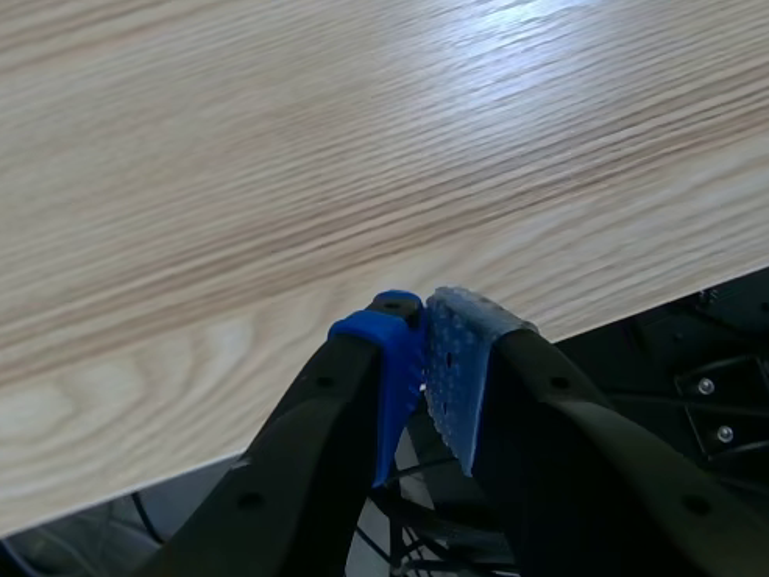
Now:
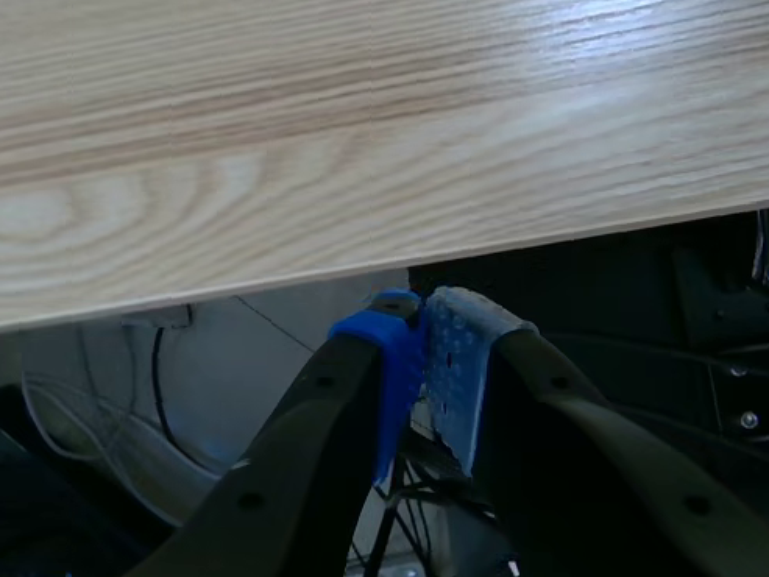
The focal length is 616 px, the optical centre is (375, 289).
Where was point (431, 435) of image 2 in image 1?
[432, 505]
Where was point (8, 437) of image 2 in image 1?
out of view
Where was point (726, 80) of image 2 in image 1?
[665, 179]
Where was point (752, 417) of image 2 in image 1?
[727, 430]
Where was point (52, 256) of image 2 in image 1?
[55, 451]
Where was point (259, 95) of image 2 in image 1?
[238, 259]
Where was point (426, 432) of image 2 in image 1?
[426, 502]
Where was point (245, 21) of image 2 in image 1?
[212, 189]
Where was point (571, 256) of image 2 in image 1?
hidden
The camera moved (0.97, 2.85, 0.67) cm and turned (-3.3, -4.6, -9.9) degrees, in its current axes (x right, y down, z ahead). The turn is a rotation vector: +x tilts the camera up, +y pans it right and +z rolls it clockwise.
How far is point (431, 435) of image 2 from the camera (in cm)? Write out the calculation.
Match in image 1: (432, 505)
Lens distortion: small
With the camera's turn undone = (432, 505) rotated by (3.3, 4.6, 9.9) degrees = (446, 478)
Disparity in y = 478 − 435 = 43 px
Pixels from centre = 478 − 289 = 189 px
Depth = (focal length × move down − pixels from centre × move ahead) ÷ disparity = (616 × 2.85 − 189 × 0.67) ÷ 43 = (1755.6 − 126.63) ÷ 43 = 1628.97 ÷ 43 = 37.9 cm
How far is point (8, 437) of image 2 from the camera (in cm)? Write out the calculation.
Match in image 1: out of view, so can't triangulate
Estimated depth ≈ 81.4 cm
